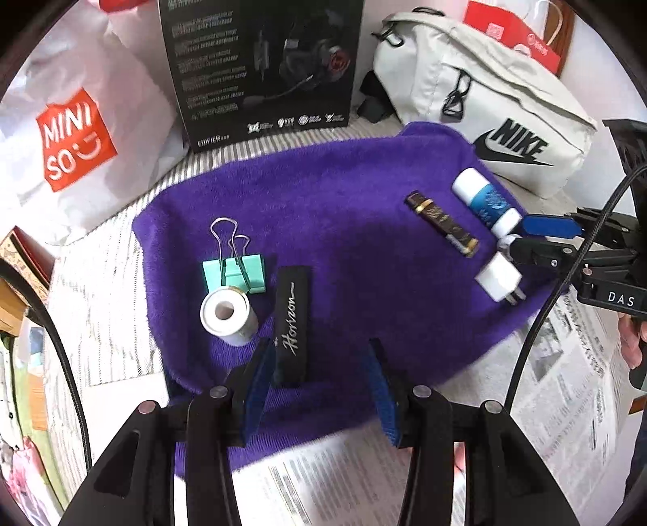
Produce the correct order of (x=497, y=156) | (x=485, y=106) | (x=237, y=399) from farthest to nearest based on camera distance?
(x=497, y=156)
(x=485, y=106)
(x=237, y=399)

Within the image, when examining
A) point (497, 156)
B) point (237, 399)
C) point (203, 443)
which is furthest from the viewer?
point (497, 156)

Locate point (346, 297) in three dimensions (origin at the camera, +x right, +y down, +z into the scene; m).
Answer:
(0.018, 0.011, 0.170)

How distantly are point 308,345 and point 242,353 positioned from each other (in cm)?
4.3

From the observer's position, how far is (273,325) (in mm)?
151

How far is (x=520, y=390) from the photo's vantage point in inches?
5.51

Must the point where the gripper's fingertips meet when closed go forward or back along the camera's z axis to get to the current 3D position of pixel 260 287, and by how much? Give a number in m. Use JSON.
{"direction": "forward", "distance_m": 0.034}

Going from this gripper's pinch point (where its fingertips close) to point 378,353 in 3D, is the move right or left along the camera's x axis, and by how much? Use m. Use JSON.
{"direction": "right", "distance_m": 0.025}

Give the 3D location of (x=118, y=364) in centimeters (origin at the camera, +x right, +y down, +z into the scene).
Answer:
(-16.1, 6.7, 14.2)

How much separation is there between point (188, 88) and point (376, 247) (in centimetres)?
25.6

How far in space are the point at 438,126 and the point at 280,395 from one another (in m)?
0.315

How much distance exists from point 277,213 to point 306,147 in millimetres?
68

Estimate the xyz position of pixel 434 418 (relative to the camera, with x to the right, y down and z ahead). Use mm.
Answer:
(35, 42, 62)

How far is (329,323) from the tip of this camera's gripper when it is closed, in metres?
0.032

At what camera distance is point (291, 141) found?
265 mm

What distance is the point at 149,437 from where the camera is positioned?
0.050 m

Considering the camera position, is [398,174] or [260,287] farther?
[398,174]

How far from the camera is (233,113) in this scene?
8.92 inches

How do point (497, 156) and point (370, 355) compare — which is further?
point (497, 156)

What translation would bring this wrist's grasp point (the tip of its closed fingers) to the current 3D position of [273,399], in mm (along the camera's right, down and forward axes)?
(-28, 37, 6)

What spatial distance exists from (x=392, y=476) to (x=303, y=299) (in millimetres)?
133

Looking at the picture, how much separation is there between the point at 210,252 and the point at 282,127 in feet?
0.639

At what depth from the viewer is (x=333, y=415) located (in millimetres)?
133

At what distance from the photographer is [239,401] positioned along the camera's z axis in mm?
73

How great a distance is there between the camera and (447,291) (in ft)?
0.573

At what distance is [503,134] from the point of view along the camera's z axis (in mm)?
205

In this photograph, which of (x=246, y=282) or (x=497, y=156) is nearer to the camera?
(x=246, y=282)
